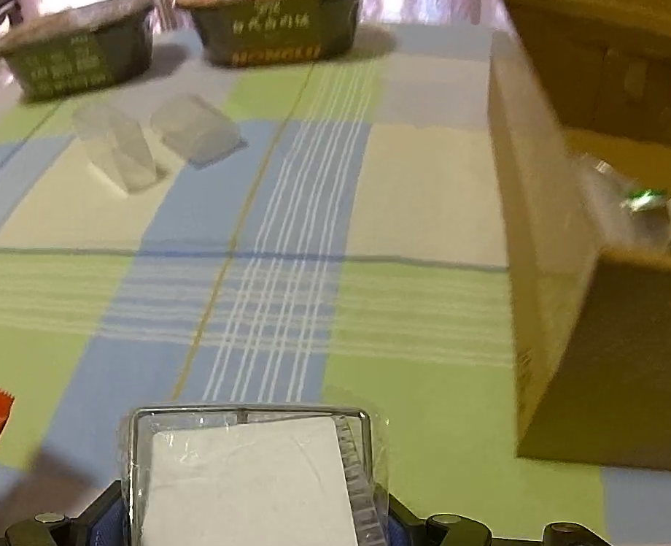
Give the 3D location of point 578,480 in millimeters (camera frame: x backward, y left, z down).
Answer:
(-228, -118, 91)

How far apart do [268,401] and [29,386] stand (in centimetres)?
14.5

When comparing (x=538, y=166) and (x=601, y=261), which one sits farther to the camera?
(x=538, y=166)

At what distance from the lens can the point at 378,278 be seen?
1.081 feet

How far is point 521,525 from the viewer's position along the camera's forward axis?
21.5 centimetres

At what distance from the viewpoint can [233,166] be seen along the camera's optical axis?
429 millimetres

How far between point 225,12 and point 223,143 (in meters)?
0.174

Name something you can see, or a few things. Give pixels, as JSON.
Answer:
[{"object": "clear-wrapped white square pack", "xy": [253, 515]}]

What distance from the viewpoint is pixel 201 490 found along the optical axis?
0.365 feet

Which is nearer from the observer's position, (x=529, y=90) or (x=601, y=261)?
(x=601, y=261)

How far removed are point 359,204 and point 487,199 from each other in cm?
9.2

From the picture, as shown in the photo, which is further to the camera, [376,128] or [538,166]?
[376,128]

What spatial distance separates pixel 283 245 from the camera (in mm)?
356

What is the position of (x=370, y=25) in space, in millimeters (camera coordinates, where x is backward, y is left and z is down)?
(-653, -55, -317)

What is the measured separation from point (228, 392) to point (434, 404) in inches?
4.13

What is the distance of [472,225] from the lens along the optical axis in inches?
14.25

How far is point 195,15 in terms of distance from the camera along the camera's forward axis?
52.3 cm

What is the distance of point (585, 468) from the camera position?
23.2 cm
